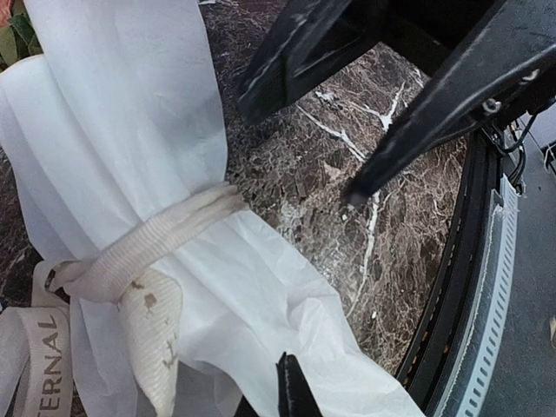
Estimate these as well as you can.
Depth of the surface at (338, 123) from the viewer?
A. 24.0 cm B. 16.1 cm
A.
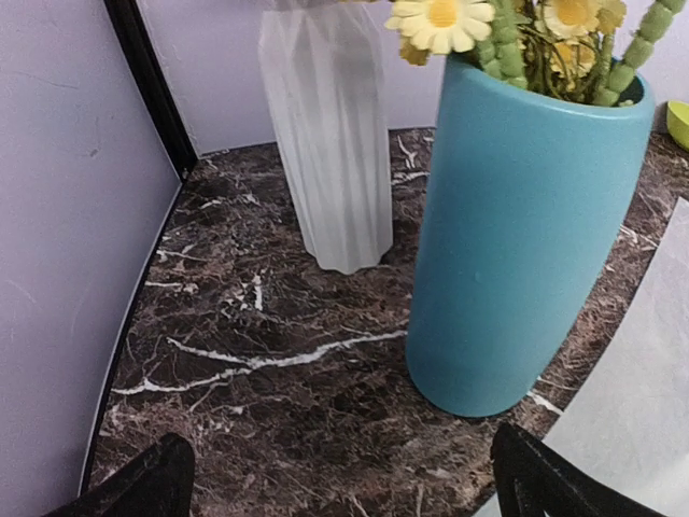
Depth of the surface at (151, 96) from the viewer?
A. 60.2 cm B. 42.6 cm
B.
